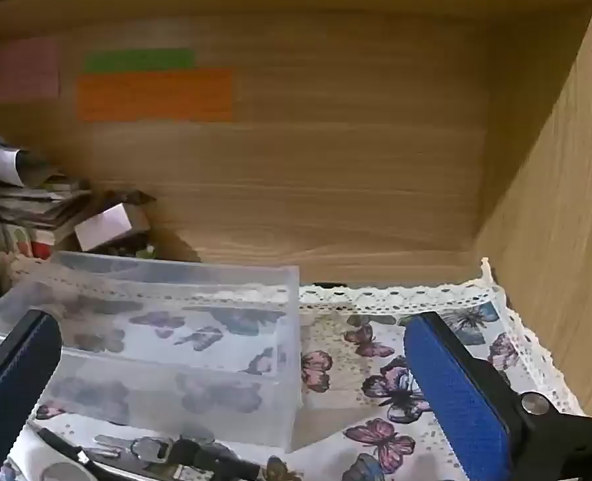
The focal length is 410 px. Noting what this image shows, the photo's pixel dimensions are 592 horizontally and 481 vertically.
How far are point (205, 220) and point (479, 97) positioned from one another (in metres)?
0.379

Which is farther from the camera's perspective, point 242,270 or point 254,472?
point 242,270

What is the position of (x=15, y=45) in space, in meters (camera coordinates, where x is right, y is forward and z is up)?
(-0.372, 0.411, 0.262)

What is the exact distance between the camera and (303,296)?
46.0cm

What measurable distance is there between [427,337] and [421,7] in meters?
0.387

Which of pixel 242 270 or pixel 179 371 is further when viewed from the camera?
pixel 242 270

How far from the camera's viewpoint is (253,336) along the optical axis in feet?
1.326

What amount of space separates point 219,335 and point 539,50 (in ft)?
1.410

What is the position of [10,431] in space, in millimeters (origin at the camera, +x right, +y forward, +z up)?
(-60, 67, -45)

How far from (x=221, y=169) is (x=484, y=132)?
0.333 meters

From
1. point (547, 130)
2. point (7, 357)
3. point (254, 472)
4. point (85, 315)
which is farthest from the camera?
point (85, 315)

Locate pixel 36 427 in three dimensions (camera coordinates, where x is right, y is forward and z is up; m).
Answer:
(-0.194, 0.249, -0.153)

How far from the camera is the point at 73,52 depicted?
422mm

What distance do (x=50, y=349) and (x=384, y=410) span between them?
287 millimetres

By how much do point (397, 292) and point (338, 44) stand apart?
29.1cm

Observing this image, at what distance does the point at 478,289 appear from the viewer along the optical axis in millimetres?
447

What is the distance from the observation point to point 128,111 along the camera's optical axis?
0.456 metres

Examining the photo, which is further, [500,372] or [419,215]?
[419,215]

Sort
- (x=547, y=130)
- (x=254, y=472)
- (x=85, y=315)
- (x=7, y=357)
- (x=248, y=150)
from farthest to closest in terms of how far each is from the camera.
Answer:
(x=248, y=150) → (x=85, y=315) → (x=547, y=130) → (x=254, y=472) → (x=7, y=357)

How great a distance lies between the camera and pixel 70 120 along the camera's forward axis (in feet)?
1.499

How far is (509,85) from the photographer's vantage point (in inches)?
15.40

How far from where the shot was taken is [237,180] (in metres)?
0.491

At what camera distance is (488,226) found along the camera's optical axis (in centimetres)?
46.5
